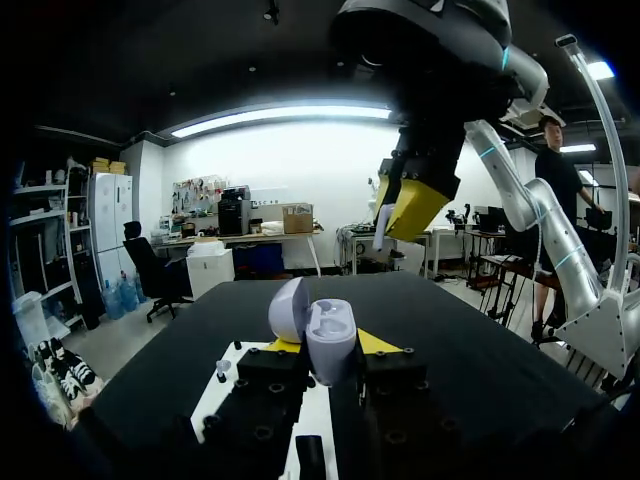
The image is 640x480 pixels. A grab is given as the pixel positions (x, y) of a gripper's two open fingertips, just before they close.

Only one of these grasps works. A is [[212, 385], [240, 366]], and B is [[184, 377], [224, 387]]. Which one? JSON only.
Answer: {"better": "A", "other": "misses"}

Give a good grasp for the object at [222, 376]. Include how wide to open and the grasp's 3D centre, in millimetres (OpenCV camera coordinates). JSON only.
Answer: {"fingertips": [[219, 390], [234, 363]], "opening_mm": 57, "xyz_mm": [-141, 162, 214]}

